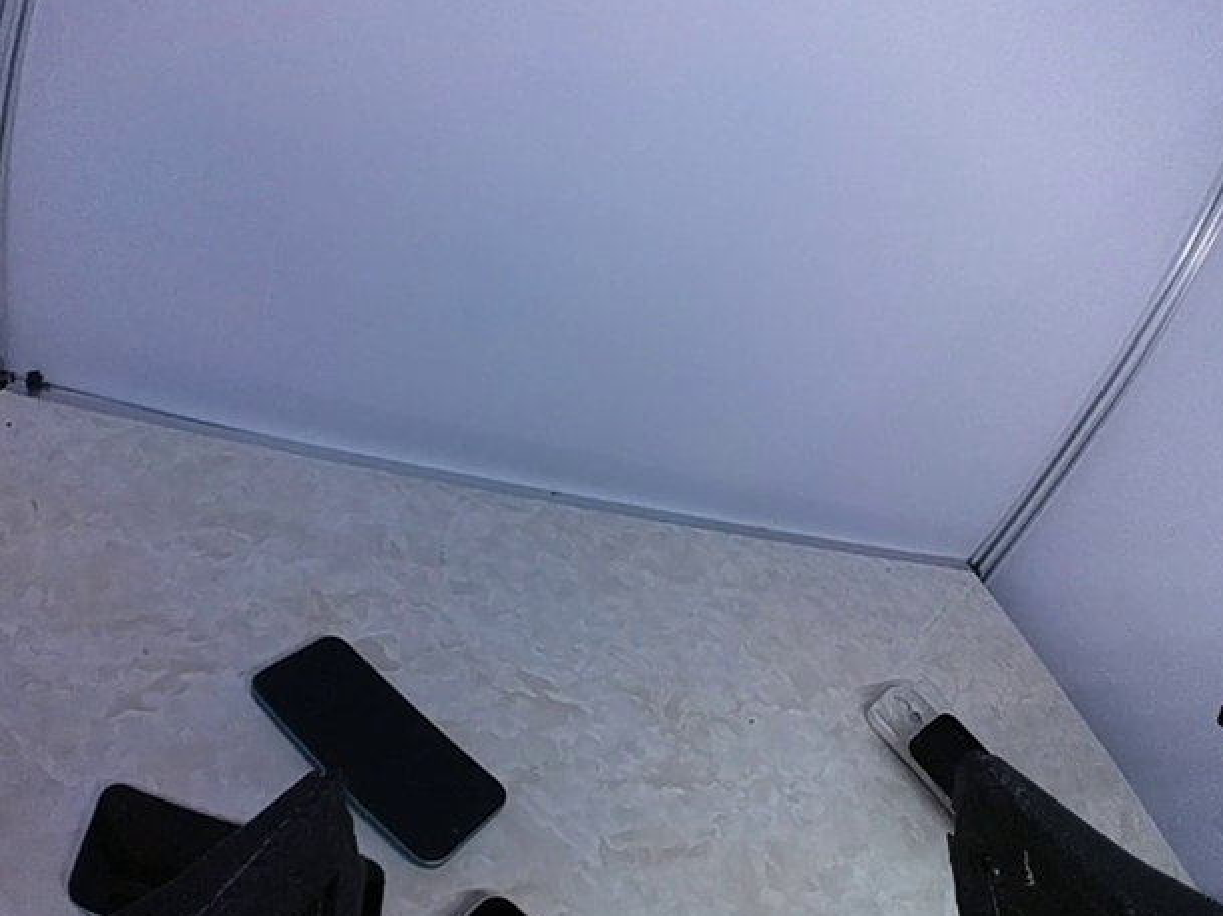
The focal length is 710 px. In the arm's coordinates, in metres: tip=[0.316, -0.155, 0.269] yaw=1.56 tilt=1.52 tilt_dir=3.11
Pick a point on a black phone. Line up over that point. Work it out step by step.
Black phone: at (497, 910)
Going straight down, the gripper lands: below the picture
Gap right in the picture ≈ 0.034 m
Gap up in the picture ≈ 0.091 m
Picture right, in the arm's axes = (cos(yaw), sin(yaw)) = (cos(1.56), sin(1.56)) = (0.011, 1.000)
Picture up, in the arm's axes = (-sin(yaw), cos(yaw)) = (-1.000, 0.011)
Move = gap right × picture right + gap up × picture up = 0.034 × (0.011, 1.000) + 0.091 × (-1.000, 0.011) = (-0.091, 0.035) m
Goal = tip + move = (0.316, -0.155) + (-0.091, 0.035) = (0.225, -0.120) m
Length of the move = √((-0.091)² + 0.035²) = 0.097 m
Already lined up (within 0.02 m)? 0.097 ≥ 0.02, so no
